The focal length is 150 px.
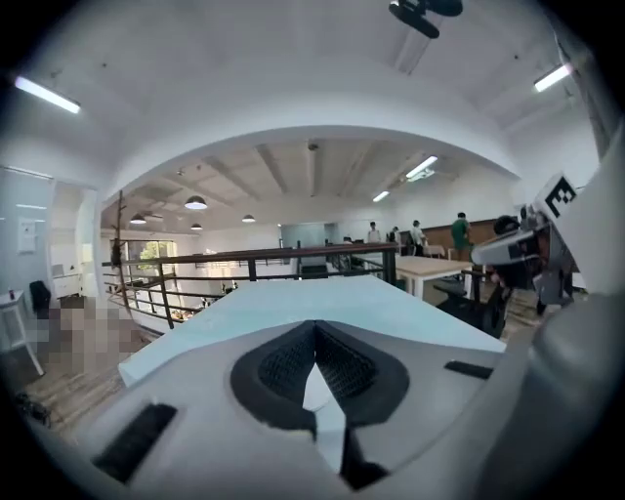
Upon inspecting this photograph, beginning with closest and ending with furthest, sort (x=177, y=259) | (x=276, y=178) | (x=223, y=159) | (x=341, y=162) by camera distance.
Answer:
(x=177, y=259) → (x=223, y=159) → (x=341, y=162) → (x=276, y=178)

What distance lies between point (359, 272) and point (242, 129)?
177.6cm

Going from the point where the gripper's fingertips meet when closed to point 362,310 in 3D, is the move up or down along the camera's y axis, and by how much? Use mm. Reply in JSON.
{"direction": "down", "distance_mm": 197}

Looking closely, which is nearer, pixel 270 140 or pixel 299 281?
pixel 299 281

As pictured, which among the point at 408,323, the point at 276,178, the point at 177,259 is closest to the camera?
the point at 408,323

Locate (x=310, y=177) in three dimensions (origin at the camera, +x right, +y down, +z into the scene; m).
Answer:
(-0.104, -2.604, 5.028)

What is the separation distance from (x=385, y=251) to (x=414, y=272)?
12.91 inches

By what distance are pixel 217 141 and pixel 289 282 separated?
1547 millimetres

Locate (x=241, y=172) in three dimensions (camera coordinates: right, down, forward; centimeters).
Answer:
(-240.1, -260.0, 438.6)

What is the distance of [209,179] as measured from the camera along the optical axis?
4058mm

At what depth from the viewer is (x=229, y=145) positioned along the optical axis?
1219mm

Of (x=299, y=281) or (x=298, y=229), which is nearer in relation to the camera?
(x=299, y=281)

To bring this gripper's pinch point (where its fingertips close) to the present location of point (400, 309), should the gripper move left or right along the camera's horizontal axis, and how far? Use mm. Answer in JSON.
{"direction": "right", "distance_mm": 348}

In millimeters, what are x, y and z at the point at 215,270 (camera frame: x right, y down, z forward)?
(-4599, 981, 6214)

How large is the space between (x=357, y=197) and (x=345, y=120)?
585.5 cm

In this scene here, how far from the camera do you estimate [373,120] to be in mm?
1129

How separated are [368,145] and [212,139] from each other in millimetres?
3470

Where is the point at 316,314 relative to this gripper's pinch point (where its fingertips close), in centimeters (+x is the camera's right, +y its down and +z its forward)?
(0.8, 20.7, 44.7)

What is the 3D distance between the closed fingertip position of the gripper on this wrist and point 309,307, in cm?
56.2

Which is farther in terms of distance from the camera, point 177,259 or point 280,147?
point 280,147

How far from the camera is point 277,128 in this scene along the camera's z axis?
1.13 meters

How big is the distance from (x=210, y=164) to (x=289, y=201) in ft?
11.94

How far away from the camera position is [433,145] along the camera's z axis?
1.22 meters

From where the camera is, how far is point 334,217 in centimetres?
656.1

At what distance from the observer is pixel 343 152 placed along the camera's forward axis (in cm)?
368.2

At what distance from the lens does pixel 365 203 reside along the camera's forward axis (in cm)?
655.4

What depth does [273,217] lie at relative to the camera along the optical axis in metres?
6.36
